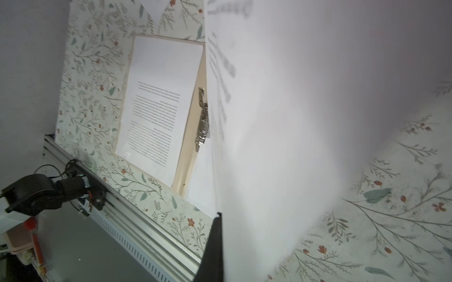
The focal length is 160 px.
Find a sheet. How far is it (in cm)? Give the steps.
Position in the image: (165, 61)
Endpoints: (141, 169), (169, 40)
Apparent size = √((169 − 141)² + (169 − 40)²) = 132 px
Real size ≈ 29.9 cm
Depth = focal length × real size ÷ apparent size = 160 × 29.9 ÷ 132 = 36.2 cm
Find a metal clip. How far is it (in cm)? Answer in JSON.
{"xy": [203, 126], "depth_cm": 32.7}
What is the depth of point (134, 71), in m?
0.405
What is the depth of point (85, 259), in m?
0.532
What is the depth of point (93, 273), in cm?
51.3
